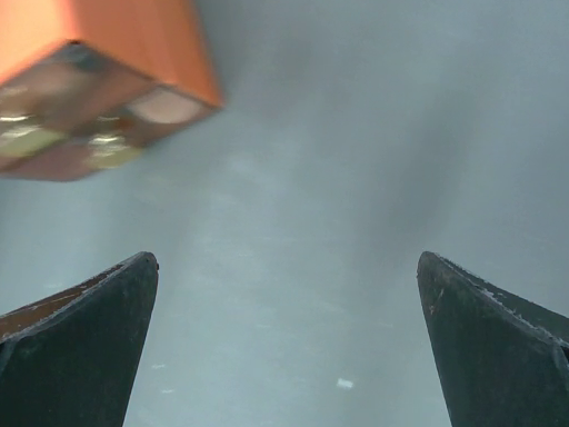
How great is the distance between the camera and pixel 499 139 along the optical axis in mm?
271

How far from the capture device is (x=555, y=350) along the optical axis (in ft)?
0.239

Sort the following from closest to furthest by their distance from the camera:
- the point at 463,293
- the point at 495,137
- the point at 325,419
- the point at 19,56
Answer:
the point at 463,293 < the point at 19,56 < the point at 495,137 < the point at 325,419

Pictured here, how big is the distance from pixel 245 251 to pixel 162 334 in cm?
10.0

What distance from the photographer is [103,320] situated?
4.30 inches

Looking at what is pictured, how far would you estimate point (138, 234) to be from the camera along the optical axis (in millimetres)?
366

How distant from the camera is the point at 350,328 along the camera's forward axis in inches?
11.92

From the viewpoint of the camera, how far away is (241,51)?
334 mm

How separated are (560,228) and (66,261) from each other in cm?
38.8

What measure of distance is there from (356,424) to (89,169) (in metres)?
0.291

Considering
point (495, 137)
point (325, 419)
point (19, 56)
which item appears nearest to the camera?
point (19, 56)

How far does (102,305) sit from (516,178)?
252mm

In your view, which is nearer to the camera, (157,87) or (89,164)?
(157,87)

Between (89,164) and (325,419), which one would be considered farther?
(89,164)

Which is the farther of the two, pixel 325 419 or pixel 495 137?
pixel 325 419

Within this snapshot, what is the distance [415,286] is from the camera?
288 millimetres

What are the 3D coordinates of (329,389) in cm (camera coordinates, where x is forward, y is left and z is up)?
(30.8, -3.2, -12.4)

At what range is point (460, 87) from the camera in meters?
0.280

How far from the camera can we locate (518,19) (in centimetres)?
26.8

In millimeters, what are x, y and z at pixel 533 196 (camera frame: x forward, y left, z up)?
(264, -155, 11)

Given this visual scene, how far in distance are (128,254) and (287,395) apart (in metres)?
0.173

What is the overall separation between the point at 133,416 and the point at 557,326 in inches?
14.27

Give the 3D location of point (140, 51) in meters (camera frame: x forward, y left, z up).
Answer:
(0.258, 0.085, 0.096)
